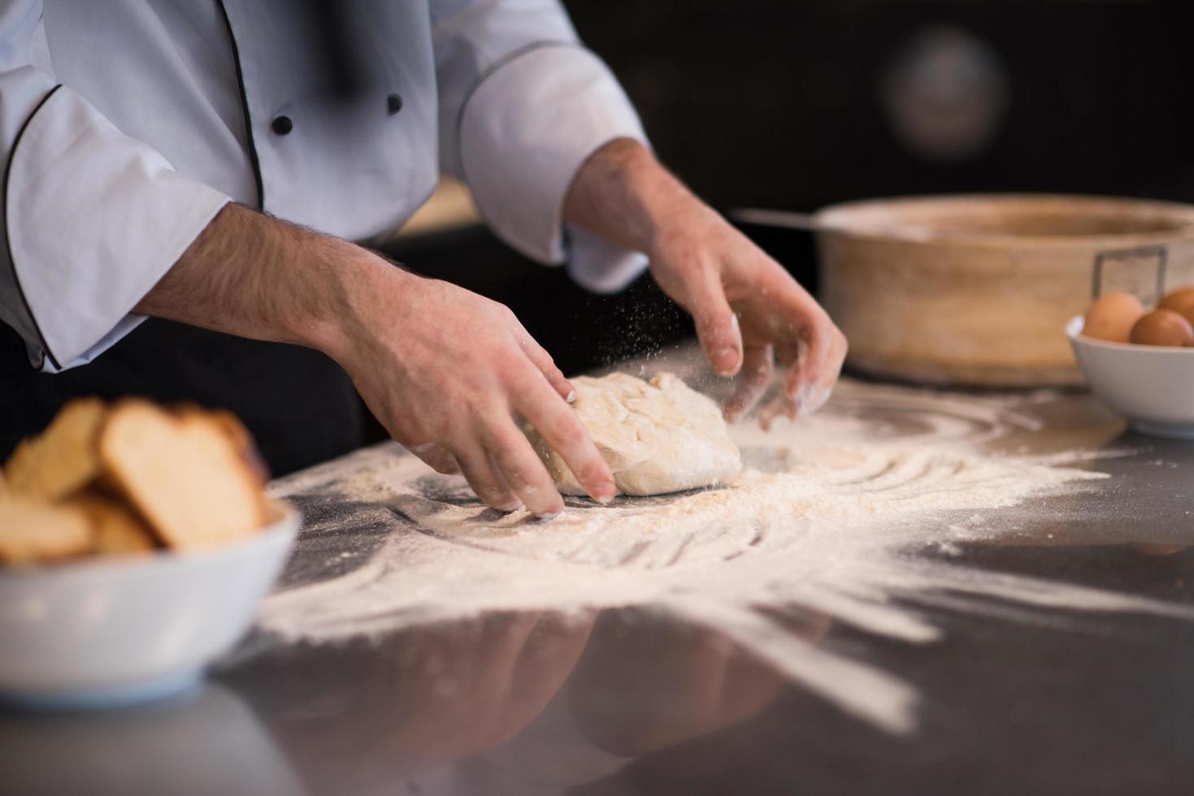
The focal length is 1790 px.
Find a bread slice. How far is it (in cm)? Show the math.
Position in the image: (182, 474)
Edges: (107, 416), (254, 531)
Span in pixels = √((254 − 107)² + (531 − 416)²) = 187 px
True span ≈ 8.5 cm
Distance = focal length × true span / span in pixels = 1790 × 8.5 / 187 = 81.4 cm
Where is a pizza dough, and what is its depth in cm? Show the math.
Position in the image: (649, 436)
Edges: (528, 431), (735, 447)
Span in pixels = √((735 − 528)² + (447 − 431)²) = 208 px
True span ≈ 13.8 cm
Distance = focal length × true span / span in pixels = 1790 × 13.8 / 208 = 118.8 cm
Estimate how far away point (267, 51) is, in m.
1.26
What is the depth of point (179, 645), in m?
0.82
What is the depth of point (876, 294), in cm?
152.9
